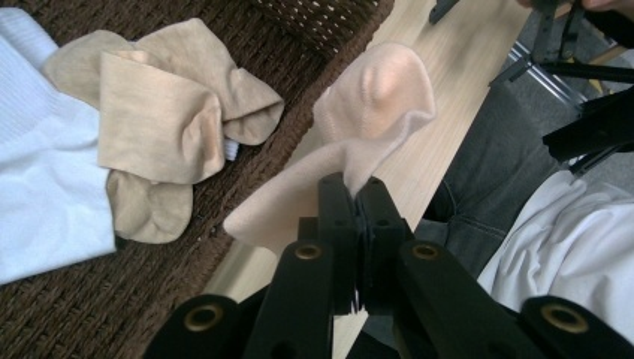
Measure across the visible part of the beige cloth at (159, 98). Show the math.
Physical size ≈ 12.9 cm
Opposite edges: (99, 163), (217, 39)
Apparent size = √((217 - 99)² + (163 - 39)²) = 171 px
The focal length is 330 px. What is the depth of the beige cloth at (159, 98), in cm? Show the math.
Distance from the camera = focal length · physical size / apparent size = 330 · 12.9 / 171 = 24.9 cm
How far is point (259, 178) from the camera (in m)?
0.18
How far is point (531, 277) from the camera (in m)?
0.38
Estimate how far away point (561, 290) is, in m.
0.35
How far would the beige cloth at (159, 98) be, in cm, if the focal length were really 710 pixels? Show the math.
Distance from the camera = focal length · physical size / apparent size = 710 · 12.9 / 171 = 53.6 cm
